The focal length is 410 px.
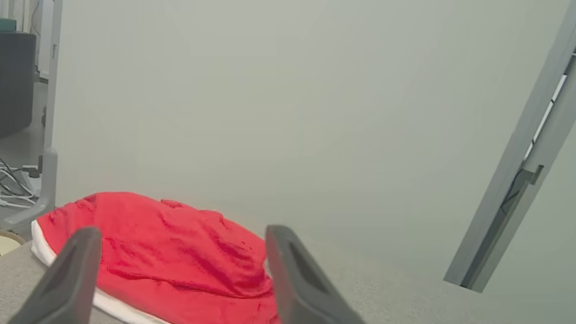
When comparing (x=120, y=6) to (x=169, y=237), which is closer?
(x=169, y=237)

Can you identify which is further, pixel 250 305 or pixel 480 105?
pixel 480 105

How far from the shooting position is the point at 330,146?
0.82m

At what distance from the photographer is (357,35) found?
2.561 ft

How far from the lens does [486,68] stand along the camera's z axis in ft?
2.46

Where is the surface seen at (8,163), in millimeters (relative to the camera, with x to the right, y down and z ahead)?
(-1061, -9, 1407)

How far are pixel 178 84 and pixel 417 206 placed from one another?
0.52m

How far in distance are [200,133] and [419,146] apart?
1.357ft

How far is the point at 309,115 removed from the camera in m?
0.82

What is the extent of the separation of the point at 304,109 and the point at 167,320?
588 millimetres

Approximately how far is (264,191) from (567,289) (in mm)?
543

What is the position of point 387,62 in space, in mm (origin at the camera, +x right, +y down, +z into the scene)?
(161, -166, 778)

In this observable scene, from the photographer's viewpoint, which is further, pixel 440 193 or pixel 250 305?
pixel 440 193

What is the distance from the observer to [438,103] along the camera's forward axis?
0.77 meters

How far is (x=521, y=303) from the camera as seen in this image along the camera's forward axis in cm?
80.5

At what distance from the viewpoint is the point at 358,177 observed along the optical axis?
2.685 feet

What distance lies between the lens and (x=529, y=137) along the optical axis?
2.496 feet

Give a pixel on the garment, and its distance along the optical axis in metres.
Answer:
(164, 267), 0.341 metres
